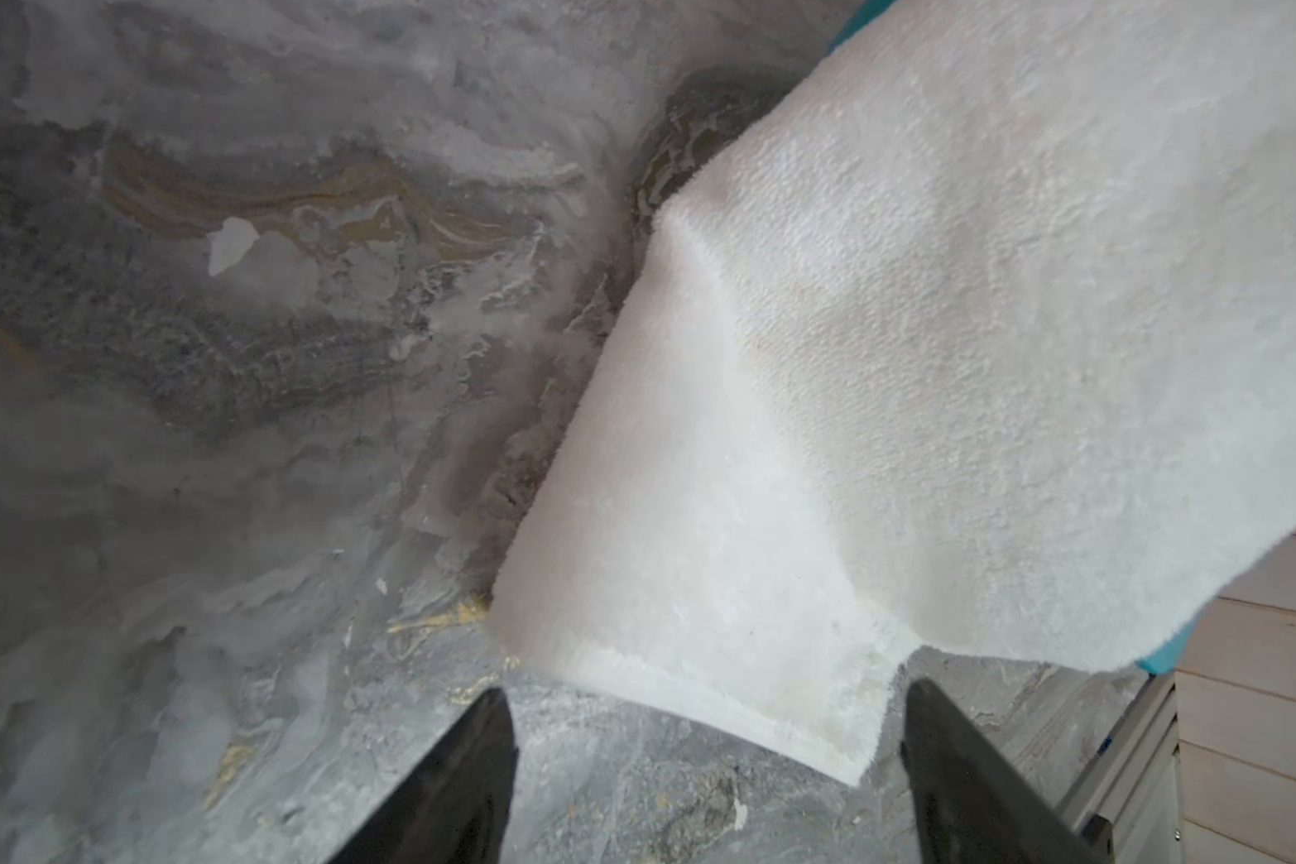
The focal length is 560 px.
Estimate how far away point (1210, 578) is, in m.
0.13
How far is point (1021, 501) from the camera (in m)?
0.14
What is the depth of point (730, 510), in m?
0.15
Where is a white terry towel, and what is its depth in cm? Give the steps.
Location: (1101, 255)
Edge pixels: (827, 60), (1263, 551)
Size in the image = √((1263 - 827)² + (551 - 60)²) = 657 px
Actual size ≈ 14.9 cm
Distance from the camera = focal length · actual size / size in the image = 560 · 14.9 / 657 = 12.7 cm
